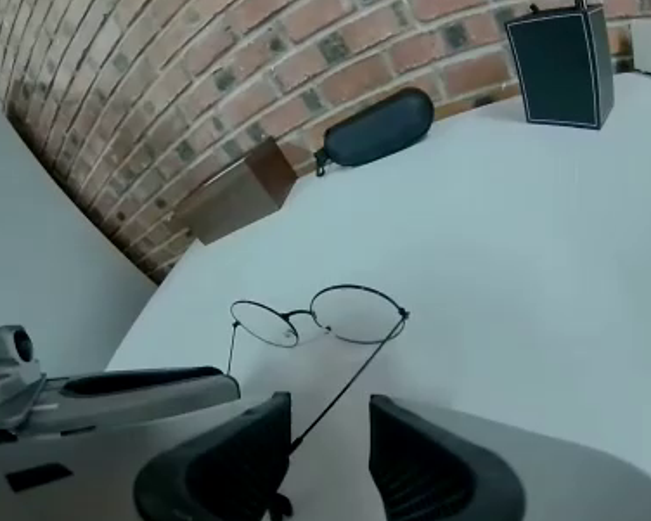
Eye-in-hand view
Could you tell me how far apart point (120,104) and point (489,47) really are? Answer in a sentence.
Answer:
It's about 69.5 centimetres.
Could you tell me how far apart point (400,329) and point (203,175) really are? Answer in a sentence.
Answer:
It's about 54.2 centimetres.
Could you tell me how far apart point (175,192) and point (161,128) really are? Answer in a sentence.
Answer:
It's about 15.8 centimetres.
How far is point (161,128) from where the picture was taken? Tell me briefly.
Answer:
Around 46.7 centimetres.
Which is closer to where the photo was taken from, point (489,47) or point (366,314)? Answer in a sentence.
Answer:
Pretty sure it's point (366,314).
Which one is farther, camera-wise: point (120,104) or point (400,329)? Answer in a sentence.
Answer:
It's point (120,104).
